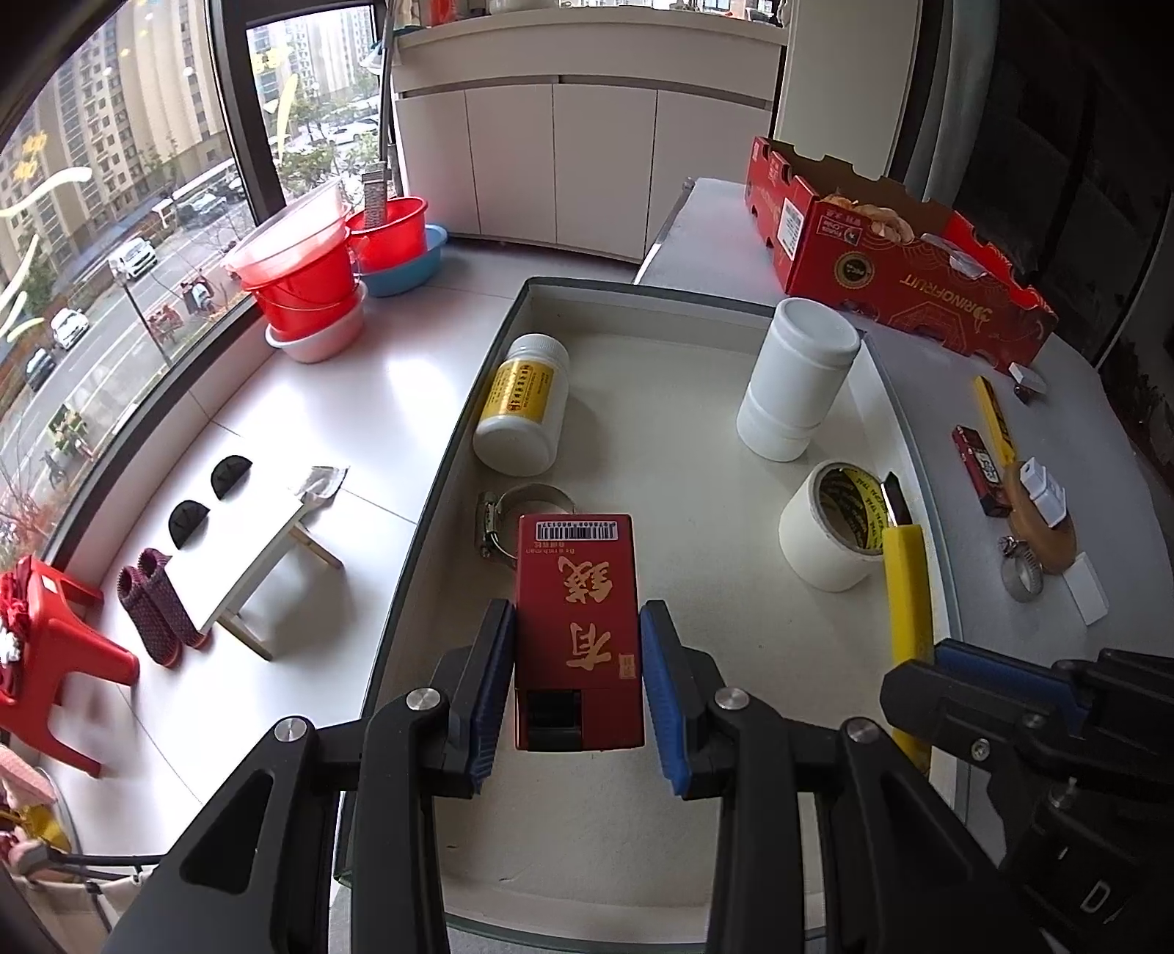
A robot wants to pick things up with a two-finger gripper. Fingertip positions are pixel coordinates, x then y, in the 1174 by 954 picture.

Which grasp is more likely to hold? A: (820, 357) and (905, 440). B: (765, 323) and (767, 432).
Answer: B

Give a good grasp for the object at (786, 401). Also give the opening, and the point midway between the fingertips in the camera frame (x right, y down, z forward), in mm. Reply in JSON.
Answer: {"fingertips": [[736, 346], [853, 411]], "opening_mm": 61, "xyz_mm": [97, -54, 177]}

